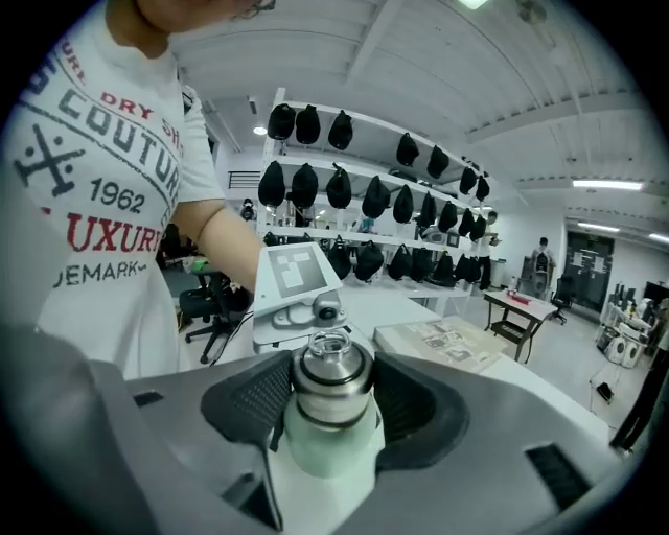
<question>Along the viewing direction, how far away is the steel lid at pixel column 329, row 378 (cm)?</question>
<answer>I'd say 7.3 cm.</answer>
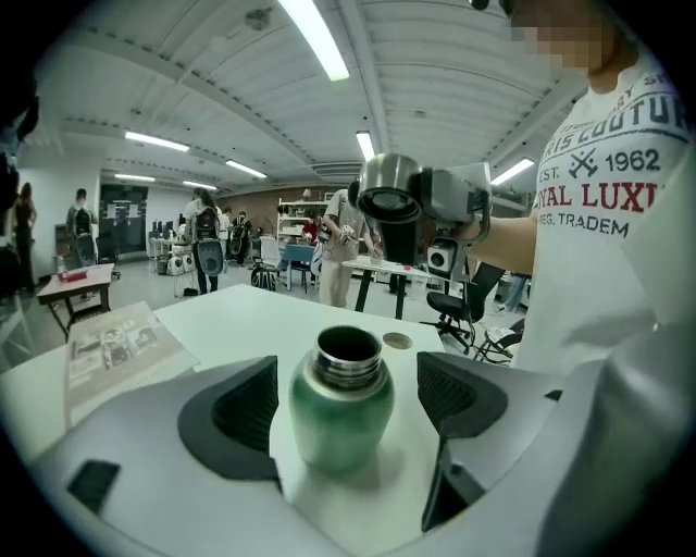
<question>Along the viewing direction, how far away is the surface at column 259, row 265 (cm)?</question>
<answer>I'd say 247.4 cm.</answer>
